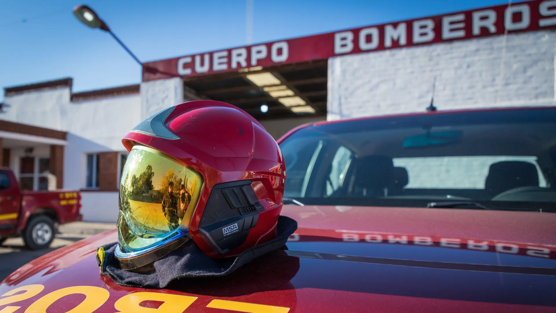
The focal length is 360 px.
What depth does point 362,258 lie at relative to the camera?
3.10 feet

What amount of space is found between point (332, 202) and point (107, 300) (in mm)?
1187

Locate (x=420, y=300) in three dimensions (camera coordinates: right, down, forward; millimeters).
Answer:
(283, 287, 710)

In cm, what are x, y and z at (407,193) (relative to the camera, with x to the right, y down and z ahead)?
(70, 20, 193)

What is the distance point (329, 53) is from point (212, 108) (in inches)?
280

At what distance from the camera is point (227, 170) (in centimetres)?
100

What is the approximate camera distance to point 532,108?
6.39 ft

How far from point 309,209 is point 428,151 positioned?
99 centimetres

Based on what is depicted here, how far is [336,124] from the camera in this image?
220cm

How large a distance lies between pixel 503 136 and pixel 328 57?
6145mm

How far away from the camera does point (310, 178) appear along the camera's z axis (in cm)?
237

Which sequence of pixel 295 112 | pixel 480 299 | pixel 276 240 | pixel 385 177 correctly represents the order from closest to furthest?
pixel 480 299, pixel 276 240, pixel 385 177, pixel 295 112

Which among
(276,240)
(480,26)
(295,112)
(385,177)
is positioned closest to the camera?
(276,240)

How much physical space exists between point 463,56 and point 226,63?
17.0 feet

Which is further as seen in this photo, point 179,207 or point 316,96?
point 316,96

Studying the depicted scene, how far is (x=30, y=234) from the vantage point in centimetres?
752

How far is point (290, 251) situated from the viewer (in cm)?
106

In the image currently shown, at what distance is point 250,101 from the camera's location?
12391 millimetres

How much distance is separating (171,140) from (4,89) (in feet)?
58.1

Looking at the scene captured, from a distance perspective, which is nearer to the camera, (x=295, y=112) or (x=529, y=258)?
(x=529, y=258)

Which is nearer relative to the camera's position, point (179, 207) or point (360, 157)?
point (179, 207)

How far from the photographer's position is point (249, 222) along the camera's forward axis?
1.04 m

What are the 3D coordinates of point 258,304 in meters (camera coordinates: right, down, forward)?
(-0.04, 0.31, 0.75)
